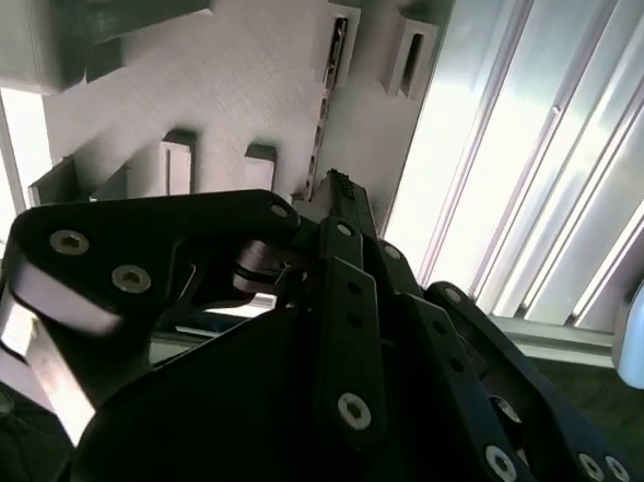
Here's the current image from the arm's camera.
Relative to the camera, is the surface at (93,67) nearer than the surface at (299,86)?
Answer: yes
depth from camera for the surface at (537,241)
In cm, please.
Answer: 28.7 centimeters
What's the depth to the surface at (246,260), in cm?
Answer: 11.1 centimeters
